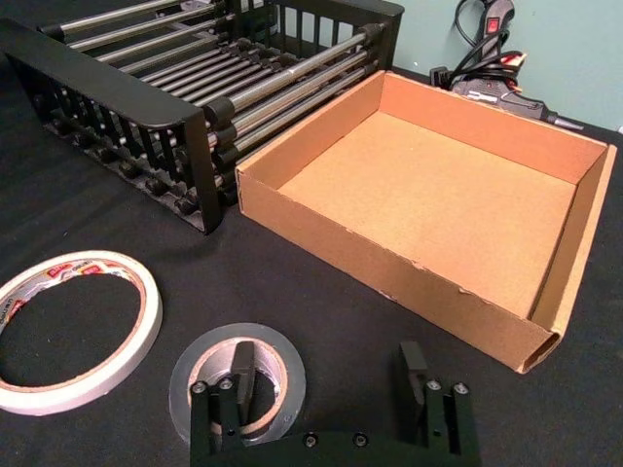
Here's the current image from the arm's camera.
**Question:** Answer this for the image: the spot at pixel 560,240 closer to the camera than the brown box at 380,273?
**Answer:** No.

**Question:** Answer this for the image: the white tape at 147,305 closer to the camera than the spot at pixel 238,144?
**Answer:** Yes.

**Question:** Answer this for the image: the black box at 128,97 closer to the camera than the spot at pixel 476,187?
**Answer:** Yes.

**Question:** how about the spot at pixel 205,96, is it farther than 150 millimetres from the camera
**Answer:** Yes.

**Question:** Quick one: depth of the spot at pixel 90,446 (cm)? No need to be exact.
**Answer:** 17 centimetres.

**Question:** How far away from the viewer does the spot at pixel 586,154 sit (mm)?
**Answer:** 297 millimetres.

